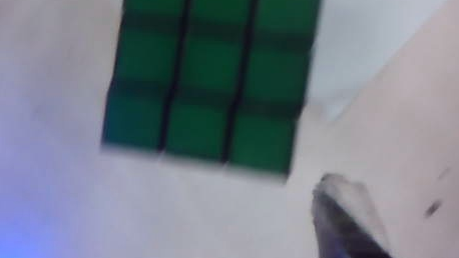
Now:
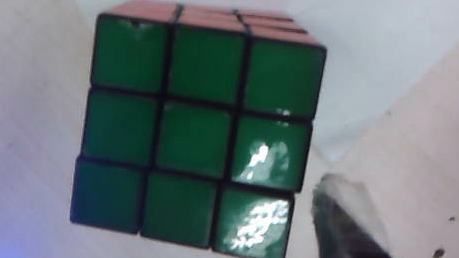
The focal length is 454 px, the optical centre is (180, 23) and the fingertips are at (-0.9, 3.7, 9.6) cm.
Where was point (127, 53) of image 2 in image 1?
out of view
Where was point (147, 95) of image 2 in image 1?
[170, 29]
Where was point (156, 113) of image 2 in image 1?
[178, 43]
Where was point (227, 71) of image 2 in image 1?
[239, 6]
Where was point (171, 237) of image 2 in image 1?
[191, 151]
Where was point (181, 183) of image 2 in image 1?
[199, 107]
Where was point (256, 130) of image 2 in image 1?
[263, 57]
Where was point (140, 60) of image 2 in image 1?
out of view
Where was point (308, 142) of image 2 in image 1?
[308, 66]
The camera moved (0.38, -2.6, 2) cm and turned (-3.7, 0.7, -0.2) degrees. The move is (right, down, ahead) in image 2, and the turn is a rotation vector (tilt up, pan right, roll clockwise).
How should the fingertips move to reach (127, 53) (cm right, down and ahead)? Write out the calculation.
Match in image 1: out of view, so can't triangulate
Depth ≈ 11.7 cm
Right of the camera = (x - centre x) * depth / focal length = (127 - 180) * 11.7 / 454 = -1.4 cm
Down from the camera = (y - centre y) * depth / focal length = (53 - 23) * 11.7 / 454 = 0.8 cm
Offset = (right, down, depth) - fingertips = (-1.4, 0.8, 11.7) - (-0.9, 3.7, 9.6) = (-0.5, -2.9, 2.1) cm
Between the fingers? no
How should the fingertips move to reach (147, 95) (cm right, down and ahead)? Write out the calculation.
Match in image 1: (170, 29)
Lens distortion: small
Corrected for the turn = (170, 29) rotated by (3.7, -0.7, 0.2) degrees = (164, 0)
Parallax in y = 0 - 95 = -95 px
Pixels from centre = 0 - 23 = -23 px
Depth = (focal length * move down - pixels from centre * move ahead) / parallax = (454 * (-2.6) - (-23) * 2) / (-95) = (-1180.4 - (-46)) / (-95) = -1134.4 / (-95) = 11.9 cm
Right of the camera = (x - centre x) * depth / focal length = (147 - 180) * 11.9 / 454 = -0.9 cm
Down from the camera = (y - centre y) * depth / focal length = (95 - 23) * 11.9 / 454 = 1.9 cm
Offset = (right, down, depth) - fingertips = (-0.9, 1.9, 11.9) - (-0.9, 3.7, 9.6) = (0.0, -1.8, 2.3) cm
Between the fingers? no
